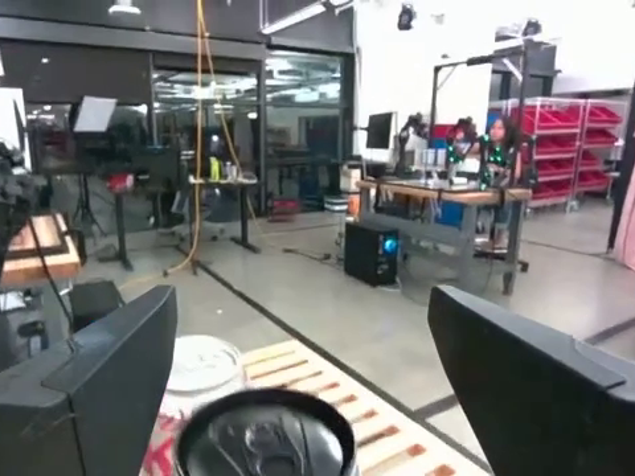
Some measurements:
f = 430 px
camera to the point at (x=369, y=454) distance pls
About 34.3 centimetres from the camera.
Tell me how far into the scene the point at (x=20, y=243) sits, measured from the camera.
I'd say 152.4 centimetres.
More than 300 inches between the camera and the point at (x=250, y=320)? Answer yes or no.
no
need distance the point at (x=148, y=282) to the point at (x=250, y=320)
approx 117.0 centimetres
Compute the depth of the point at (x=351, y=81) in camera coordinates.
About 581.2 centimetres.
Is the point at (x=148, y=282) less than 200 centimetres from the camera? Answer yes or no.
no
